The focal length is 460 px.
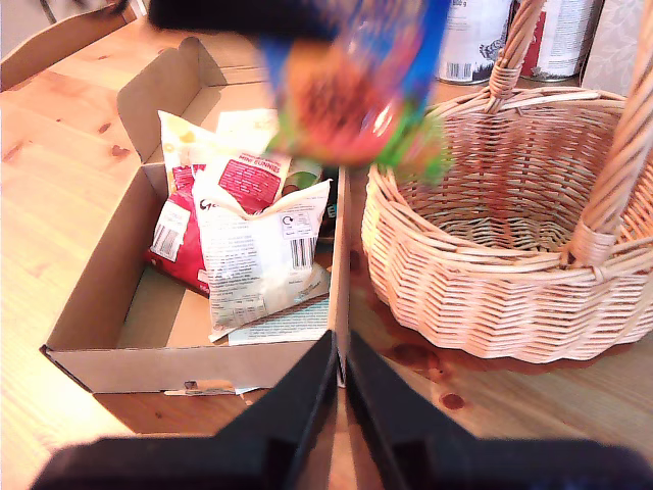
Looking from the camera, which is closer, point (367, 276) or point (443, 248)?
point (443, 248)

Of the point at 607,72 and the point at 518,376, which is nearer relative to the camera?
the point at 518,376

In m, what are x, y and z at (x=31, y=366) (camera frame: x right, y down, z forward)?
(-0.247, 0.097, 0.378)

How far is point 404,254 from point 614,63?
409mm

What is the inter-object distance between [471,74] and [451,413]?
1.408 feet

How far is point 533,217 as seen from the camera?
406mm

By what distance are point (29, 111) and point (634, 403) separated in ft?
2.674

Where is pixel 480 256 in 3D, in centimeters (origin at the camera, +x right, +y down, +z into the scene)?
(8.0, 0.5, 25.2)

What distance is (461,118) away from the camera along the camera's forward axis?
0.349m

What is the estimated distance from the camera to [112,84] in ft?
2.350

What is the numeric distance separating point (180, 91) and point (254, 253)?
1.170 ft

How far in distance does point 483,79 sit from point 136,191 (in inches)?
16.99

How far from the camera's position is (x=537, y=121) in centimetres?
34.9

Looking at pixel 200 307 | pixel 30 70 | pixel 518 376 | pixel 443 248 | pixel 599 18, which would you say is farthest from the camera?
pixel 30 70

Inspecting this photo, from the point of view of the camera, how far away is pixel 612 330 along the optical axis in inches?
11.31

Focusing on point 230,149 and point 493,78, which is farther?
point 230,149

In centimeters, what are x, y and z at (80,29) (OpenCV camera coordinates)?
(-45.4, -39.2, 83.0)

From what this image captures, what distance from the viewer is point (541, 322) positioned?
0.276 m

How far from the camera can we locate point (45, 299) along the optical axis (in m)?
0.428

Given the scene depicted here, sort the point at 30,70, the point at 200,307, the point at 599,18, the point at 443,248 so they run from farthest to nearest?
1. the point at 30,70
2. the point at 599,18
3. the point at 200,307
4. the point at 443,248

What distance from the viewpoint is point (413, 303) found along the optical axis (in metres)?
0.301

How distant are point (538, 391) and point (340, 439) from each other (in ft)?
0.453

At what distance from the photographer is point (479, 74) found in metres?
0.576
